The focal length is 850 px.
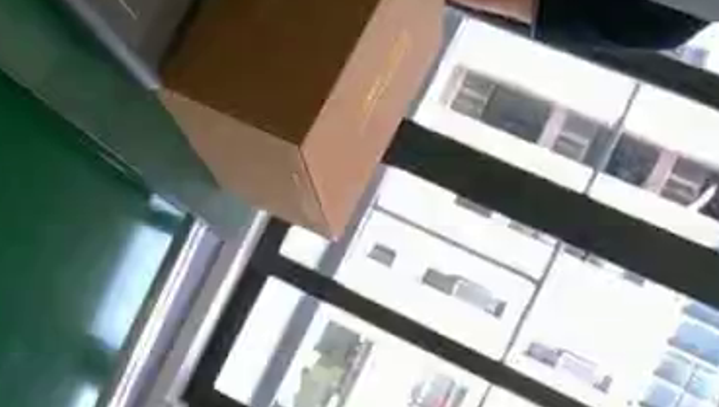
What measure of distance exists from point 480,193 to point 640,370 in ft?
2.480

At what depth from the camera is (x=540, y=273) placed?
2805 millimetres

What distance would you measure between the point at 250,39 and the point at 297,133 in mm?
67

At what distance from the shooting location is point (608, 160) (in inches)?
114.67

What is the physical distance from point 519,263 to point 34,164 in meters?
2.399

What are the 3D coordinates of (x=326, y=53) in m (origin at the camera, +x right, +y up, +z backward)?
(-0.023, 0.093, -0.541)

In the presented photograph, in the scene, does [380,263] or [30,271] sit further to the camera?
[380,263]

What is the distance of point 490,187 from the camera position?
112.78 inches

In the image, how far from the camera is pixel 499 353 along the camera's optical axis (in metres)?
2.768

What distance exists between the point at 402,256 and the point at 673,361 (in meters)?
0.909

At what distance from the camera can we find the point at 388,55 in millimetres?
616

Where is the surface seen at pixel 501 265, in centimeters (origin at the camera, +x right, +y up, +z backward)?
(45.6, -20.9, -282.0)

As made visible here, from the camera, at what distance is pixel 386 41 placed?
59.7 cm

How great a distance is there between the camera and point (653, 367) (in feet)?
8.919

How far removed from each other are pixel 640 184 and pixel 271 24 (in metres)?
2.528

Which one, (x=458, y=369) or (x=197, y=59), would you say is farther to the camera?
(x=458, y=369)

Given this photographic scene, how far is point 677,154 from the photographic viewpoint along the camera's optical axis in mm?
2889

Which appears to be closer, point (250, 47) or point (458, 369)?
point (250, 47)

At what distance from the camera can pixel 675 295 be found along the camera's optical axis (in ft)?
9.024

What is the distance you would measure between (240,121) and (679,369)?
2482 mm

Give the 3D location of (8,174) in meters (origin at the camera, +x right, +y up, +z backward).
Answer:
(-0.223, 0.019, -0.519)
